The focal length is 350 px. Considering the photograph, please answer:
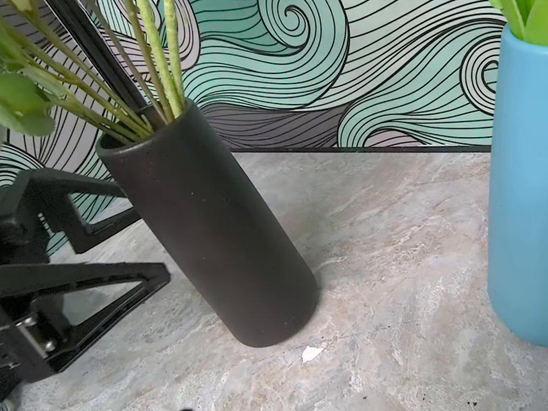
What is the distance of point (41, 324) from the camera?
0.248 metres

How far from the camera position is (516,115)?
165mm

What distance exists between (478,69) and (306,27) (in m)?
0.255

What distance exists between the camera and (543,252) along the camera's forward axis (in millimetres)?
191

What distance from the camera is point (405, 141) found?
0.549 m

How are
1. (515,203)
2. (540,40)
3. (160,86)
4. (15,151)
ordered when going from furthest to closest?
1. (15,151)
2. (160,86)
3. (515,203)
4. (540,40)

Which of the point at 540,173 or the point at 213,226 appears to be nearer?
the point at 540,173

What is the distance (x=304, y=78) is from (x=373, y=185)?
0.218 m

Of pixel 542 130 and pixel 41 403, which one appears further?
pixel 41 403

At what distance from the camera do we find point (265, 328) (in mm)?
353

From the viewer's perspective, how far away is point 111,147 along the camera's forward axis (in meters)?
0.288

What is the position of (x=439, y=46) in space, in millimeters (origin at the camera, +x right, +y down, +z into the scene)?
(217, -198, 441)

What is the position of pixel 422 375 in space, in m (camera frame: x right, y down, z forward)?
(0.122, 0.133, 0.270)

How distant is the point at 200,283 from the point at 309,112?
386 millimetres

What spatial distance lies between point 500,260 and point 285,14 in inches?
18.17

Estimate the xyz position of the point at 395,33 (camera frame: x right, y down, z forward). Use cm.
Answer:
(16.5, -21.8, 46.8)

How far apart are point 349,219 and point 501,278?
231 mm

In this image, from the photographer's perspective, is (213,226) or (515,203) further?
(213,226)

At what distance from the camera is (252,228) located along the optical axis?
30.9 centimetres

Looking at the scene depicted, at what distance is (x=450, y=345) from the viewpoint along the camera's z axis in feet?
0.903

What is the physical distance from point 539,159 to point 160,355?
1.354 feet

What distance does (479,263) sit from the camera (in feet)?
1.042

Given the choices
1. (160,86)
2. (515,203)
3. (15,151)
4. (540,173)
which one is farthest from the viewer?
(15,151)
